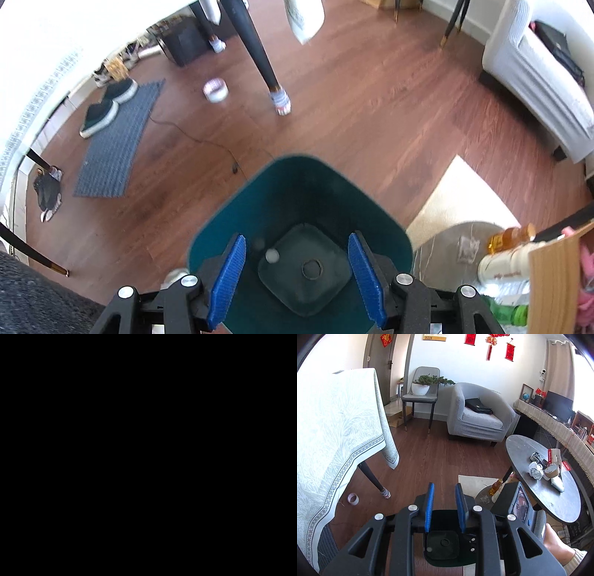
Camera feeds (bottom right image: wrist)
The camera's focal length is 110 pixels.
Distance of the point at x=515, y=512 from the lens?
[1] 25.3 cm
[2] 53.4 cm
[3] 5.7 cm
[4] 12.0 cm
[4]
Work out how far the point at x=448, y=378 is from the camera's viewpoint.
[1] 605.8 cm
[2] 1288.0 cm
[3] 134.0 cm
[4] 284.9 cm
[3]
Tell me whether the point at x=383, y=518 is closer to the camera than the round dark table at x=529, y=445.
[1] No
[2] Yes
[2]
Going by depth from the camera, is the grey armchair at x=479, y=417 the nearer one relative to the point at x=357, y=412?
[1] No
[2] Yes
[1]
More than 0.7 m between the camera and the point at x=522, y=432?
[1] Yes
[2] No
[1]
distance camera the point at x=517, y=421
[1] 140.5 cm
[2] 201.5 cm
[1]
